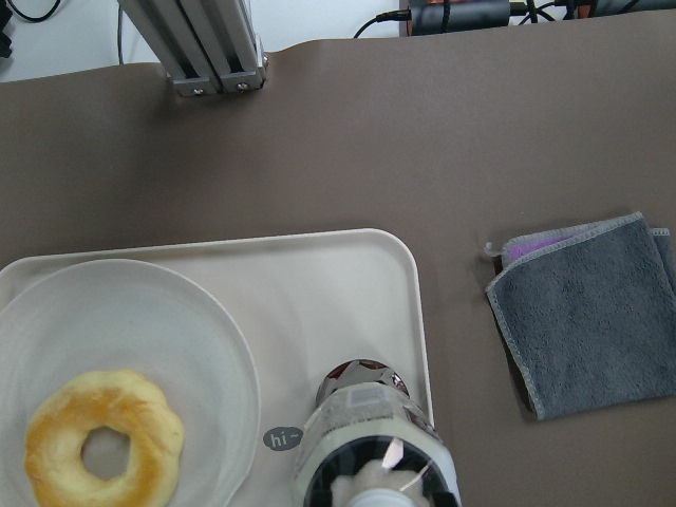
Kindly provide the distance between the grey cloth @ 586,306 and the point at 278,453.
24.0 centimeters
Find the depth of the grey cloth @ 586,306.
34.5 centimeters
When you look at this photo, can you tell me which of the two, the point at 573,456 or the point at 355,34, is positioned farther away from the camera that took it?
The point at 355,34
